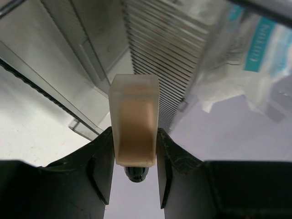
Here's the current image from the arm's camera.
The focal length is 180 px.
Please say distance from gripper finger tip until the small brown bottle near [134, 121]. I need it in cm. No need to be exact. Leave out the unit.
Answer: 3
